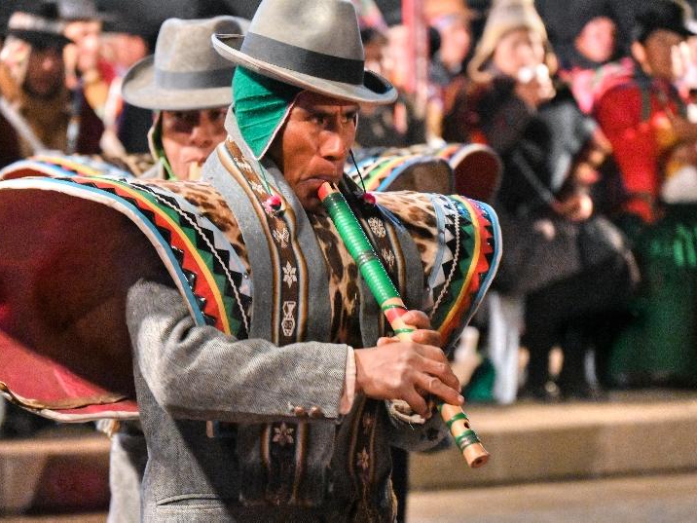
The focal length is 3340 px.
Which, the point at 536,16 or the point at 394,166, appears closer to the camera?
the point at 394,166

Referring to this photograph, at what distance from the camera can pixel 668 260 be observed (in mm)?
16501

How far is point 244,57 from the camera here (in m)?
5.41

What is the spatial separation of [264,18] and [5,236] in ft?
1.94

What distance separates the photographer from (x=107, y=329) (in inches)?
231

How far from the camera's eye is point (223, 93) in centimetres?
806

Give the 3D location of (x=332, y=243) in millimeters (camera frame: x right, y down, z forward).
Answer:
(-26, -28, 5434)

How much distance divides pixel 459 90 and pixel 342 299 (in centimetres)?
980

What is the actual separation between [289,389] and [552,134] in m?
10.5

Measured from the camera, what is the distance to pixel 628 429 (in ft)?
50.0

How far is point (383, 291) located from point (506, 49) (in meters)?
10.3

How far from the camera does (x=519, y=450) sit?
48.0ft

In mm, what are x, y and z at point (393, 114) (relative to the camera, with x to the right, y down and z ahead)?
(191, -620, 14109)

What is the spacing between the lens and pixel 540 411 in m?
15.4

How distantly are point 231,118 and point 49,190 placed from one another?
424mm

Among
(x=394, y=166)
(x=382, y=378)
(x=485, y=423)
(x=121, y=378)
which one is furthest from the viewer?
(x=485, y=423)

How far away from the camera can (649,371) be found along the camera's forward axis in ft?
55.0

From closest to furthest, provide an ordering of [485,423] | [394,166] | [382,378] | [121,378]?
[382,378]
[121,378]
[394,166]
[485,423]

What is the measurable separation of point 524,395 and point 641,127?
4.79 ft

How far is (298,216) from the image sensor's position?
5387mm

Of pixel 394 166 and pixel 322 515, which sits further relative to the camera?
pixel 394 166

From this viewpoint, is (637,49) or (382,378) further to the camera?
(637,49)

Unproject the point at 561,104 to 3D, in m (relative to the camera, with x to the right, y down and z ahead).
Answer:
(0.99, -0.73, 15.61)
